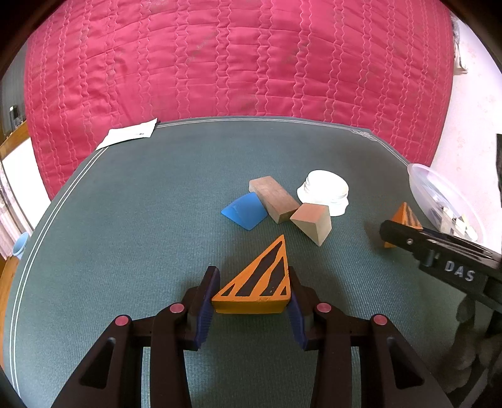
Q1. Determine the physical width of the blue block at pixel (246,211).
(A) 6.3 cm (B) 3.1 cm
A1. B

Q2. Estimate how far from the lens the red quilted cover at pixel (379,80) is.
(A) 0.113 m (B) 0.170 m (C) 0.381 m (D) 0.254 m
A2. C

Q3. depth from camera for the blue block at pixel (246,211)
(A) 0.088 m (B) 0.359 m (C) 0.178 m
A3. C

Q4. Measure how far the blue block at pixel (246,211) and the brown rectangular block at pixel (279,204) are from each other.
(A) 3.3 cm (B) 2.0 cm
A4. A

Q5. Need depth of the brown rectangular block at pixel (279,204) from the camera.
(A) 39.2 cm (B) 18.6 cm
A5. B

